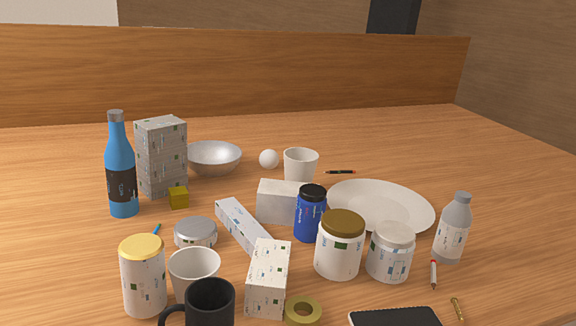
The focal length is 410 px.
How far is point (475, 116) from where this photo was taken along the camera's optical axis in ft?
5.928

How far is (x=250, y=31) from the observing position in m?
1.440

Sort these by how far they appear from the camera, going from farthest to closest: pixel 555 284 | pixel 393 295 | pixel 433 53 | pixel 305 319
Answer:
pixel 433 53
pixel 555 284
pixel 393 295
pixel 305 319

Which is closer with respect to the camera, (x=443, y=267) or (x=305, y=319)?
(x=305, y=319)

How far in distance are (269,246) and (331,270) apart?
123 millimetres

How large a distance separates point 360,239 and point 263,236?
0.635 feet

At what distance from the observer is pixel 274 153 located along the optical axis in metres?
1.139

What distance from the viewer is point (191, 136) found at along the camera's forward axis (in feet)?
4.372

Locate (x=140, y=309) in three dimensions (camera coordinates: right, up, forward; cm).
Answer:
(-22.5, -22.4, 63.2)

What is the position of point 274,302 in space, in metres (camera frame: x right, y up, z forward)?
(-0.022, -0.220, 0.650)

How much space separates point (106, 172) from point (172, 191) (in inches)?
5.75

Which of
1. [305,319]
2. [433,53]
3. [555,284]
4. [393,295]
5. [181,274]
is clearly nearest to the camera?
[305,319]

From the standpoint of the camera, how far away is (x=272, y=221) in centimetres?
91.0

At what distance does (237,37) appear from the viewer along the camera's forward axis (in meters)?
1.431

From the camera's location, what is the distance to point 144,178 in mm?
960

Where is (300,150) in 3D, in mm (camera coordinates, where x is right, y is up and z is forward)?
(32, 32, 1047)

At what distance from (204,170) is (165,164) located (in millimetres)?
119

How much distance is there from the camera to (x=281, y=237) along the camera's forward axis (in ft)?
2.865

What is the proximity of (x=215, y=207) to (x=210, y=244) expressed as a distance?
0.408ft

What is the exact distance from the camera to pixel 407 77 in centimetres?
179.7

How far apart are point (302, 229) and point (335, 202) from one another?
0.588 ft

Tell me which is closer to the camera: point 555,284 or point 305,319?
point 305,319
